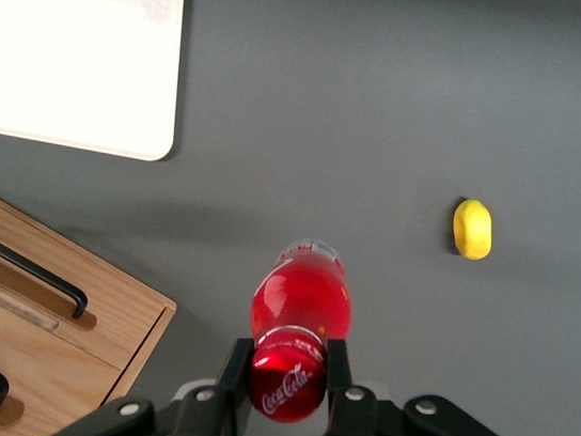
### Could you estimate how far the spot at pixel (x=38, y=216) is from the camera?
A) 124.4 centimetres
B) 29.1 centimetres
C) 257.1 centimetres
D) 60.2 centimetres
D)

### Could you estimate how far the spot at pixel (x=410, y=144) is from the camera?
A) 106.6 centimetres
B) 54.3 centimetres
B)

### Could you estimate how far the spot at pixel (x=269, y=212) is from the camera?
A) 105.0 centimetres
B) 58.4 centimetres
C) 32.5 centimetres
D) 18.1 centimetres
B)

